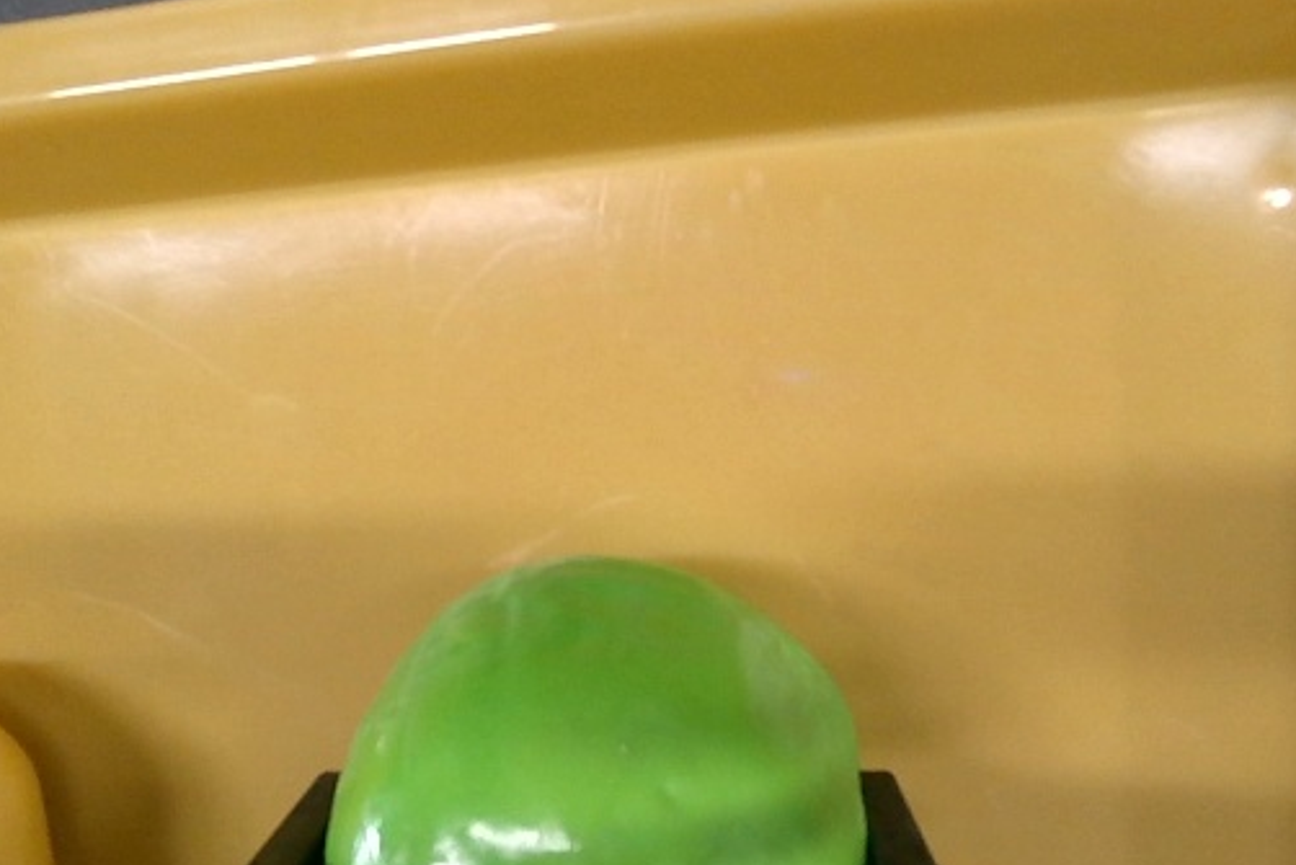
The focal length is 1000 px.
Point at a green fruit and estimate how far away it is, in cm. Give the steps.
Pixel: (597, 843)
Endpoints: (331, 822), (863, 822)
Size in the image = 863 - 331 = 532 px
Real size: about 6.6 cm
Distance from the camera = focal length * real size / size in the image = 1000 * 6.6 / 532 = 12.4 cm
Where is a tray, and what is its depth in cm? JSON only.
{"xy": [959, 272], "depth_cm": 16.4}
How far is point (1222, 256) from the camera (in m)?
0.158
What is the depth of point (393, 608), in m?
0.185
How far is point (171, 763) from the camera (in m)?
0.195
